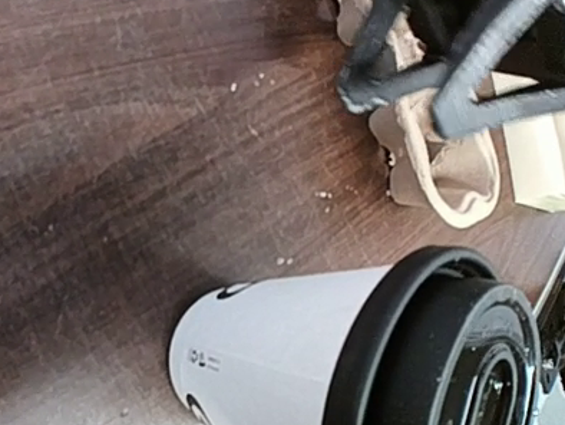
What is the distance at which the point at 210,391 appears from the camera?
152mm

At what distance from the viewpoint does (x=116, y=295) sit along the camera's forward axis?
182 millimetres

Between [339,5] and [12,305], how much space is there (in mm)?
276

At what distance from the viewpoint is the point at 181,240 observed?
20.5cm

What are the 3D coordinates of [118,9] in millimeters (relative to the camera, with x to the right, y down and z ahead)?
(-76, -97, 206)

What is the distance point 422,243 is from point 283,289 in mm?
182

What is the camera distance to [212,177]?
0.221m

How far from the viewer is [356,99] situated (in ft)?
0.627

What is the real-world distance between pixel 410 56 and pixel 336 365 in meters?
0.238

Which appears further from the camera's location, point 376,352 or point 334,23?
point 334,23

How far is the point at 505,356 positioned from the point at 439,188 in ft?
0.718

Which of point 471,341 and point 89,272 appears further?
point 89,272

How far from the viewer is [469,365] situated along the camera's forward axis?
0.332 ft

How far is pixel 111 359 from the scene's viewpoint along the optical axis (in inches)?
6.89

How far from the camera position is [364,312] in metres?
0.108

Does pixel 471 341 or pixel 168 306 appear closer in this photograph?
pixel 471 341

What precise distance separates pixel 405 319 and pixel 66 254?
0.422 ft

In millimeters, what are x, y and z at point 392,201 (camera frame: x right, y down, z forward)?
(70, -7, 304)

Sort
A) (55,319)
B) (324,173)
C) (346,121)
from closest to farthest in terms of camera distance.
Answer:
(55,319) < (324,173) < (346,121)

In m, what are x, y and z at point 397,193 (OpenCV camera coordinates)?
(0.073, -0.012, 0.299)

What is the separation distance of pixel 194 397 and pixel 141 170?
96 mm

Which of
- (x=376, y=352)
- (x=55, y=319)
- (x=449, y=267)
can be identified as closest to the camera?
(x=376, y=352)

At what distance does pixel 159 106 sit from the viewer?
8.29 inches
